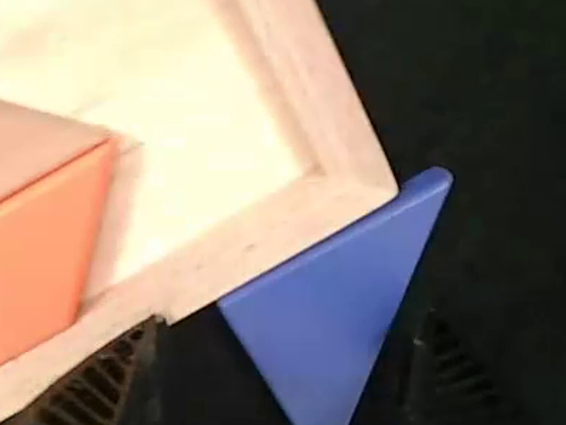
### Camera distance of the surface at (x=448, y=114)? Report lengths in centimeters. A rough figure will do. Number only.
13

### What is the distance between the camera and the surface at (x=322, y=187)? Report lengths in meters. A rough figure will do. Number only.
0.12

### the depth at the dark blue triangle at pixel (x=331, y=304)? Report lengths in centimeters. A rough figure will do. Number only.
13

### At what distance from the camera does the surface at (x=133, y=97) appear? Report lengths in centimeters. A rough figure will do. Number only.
11

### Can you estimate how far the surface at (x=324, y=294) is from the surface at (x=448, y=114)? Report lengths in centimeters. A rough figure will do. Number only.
4

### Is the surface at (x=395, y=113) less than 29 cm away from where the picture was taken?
yes

